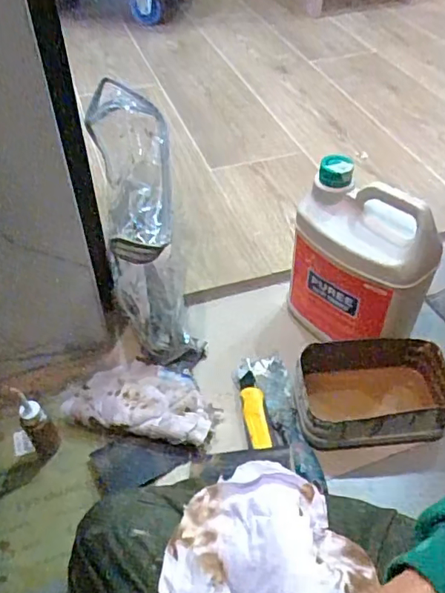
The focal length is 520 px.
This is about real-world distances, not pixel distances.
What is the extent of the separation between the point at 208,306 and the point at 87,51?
102.4 cm

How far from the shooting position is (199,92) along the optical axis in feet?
4.496

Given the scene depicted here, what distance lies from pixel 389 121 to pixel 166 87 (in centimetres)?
58.3

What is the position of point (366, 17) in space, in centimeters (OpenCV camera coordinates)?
(43.5, -84.2, 159.0)

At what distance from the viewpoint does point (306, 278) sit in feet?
2.355

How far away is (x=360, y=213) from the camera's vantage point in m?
0.644

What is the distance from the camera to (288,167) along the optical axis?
3.553ft

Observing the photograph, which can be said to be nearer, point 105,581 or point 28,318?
point 105,581

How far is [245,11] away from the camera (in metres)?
1.740

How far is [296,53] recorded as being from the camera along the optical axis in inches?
59.35

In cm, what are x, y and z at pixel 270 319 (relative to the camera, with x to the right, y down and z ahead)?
(7.5, 3.5, 81.7)

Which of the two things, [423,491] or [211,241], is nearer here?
[423,491]

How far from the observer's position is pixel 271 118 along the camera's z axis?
120.7cm

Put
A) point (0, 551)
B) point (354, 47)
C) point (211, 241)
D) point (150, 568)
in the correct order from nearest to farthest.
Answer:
point (150, 568), point (0, 551), point (211, 241), point (354, 47)

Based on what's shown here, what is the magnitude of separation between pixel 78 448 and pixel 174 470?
12.7 centimetres

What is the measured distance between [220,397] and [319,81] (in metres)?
0.967

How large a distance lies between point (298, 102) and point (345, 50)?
1.314 ft

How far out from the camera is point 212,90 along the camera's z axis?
1366 millimetres

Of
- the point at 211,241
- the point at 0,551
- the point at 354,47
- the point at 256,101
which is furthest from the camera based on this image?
the point at 354,47

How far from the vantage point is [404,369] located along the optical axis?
0.694 metres

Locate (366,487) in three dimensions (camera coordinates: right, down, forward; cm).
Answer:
(16.7, 22.2, 60.8)

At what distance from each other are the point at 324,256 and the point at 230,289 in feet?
0.710

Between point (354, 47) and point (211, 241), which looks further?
point (354, 47)
